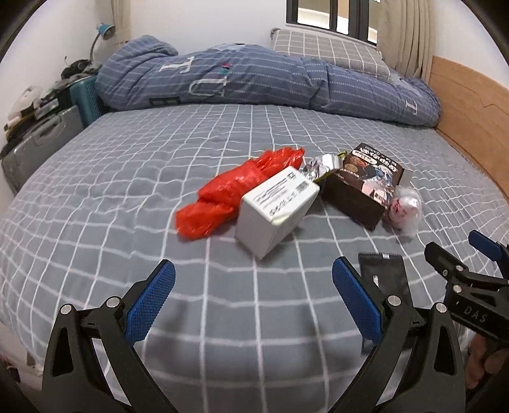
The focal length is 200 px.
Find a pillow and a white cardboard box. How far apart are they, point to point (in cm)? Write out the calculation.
Pillow: pixel (354, 55), depth ≈ 64.6 cm
White cardboard box: pixel (273, 208), depth ≈ 15.7 cm
Difference in the image plane ≈ 90.8 cm
Depth difference = 64.6 - 15.7 = 48.9 cm
Distance = √(difference in the image plane² + depth difference²) = √(90.8² + 48.9²) = 103.1 cm
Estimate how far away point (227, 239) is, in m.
0.21
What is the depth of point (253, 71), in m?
0.58
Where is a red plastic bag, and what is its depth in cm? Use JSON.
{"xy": [218, 202], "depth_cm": 19.6}
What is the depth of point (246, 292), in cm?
16.5
